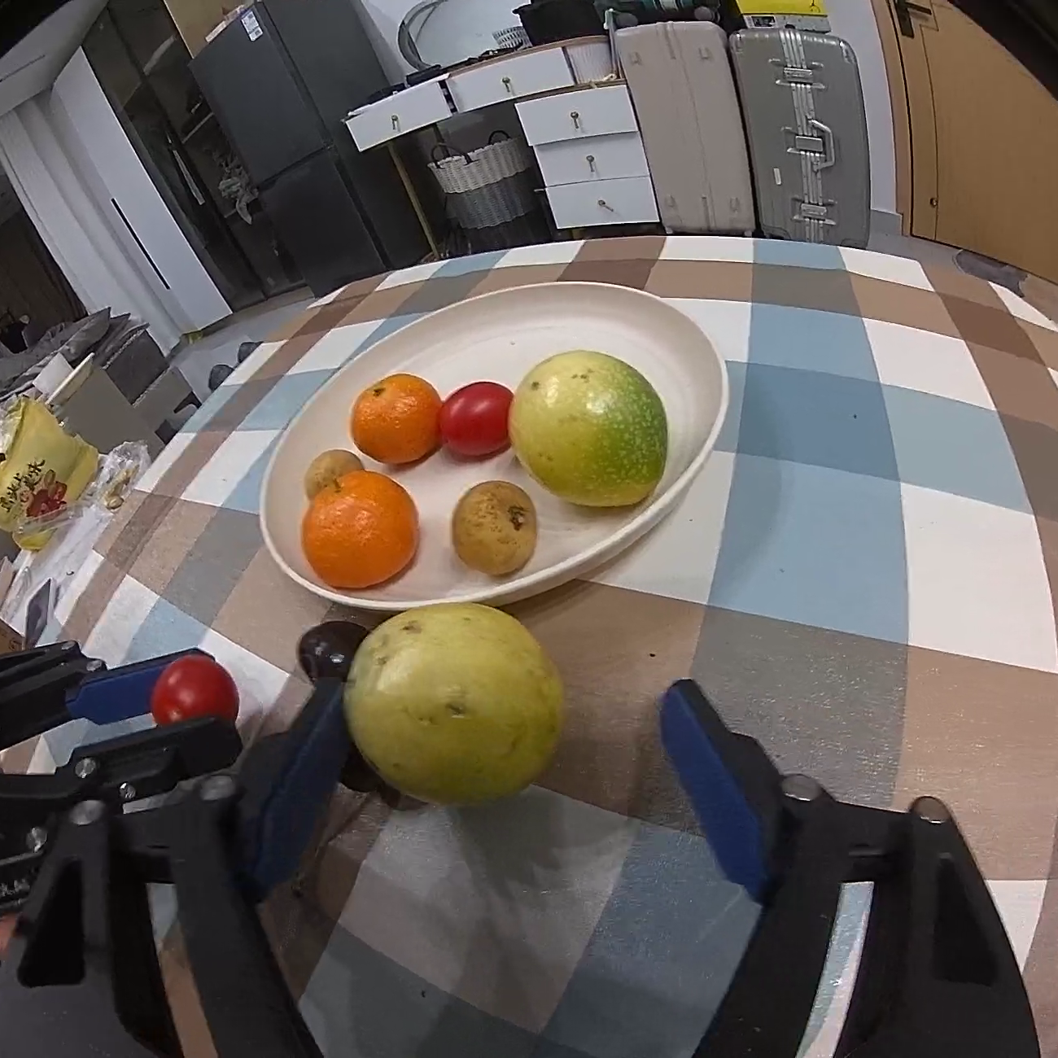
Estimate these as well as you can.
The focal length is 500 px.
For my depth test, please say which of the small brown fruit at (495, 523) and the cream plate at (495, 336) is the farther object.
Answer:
the cream plate
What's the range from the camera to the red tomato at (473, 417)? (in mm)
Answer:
182 millimetres
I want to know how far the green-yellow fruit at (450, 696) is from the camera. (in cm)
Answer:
9.4 centimetres
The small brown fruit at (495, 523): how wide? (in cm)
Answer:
2.5 centimetres
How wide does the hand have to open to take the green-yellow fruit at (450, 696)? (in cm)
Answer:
4.7 centimetres
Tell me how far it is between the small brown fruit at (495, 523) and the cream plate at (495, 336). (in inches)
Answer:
6.1 inches
